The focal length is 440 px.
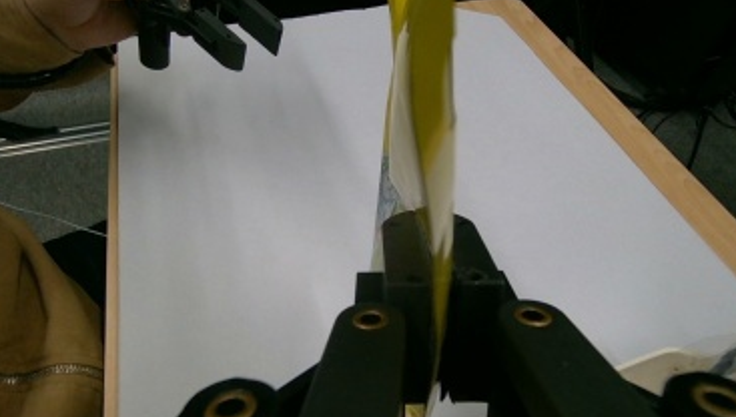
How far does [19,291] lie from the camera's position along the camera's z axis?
346 mm

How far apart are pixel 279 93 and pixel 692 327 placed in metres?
0.459

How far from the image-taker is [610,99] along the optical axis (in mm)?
531

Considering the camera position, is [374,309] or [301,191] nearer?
[374,309]

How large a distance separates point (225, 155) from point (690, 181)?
487 mm

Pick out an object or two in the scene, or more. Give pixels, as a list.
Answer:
- pouch [418,105]

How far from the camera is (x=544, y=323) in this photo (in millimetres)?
68

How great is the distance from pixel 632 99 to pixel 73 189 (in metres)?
1.837

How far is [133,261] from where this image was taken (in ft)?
1.207

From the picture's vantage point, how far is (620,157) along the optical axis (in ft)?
1.494

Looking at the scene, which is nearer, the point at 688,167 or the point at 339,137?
the point at 339,137

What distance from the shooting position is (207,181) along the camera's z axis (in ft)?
1.382

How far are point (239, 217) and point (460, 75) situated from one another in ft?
1.034

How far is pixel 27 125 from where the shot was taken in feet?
4.551

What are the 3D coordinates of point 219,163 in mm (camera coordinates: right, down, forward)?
(-145, -44, 434)

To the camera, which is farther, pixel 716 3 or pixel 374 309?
pixel 716 3

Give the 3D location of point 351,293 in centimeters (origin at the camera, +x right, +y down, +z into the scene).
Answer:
(-1.3, 6.9, 35.3)

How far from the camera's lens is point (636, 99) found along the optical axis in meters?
1.538
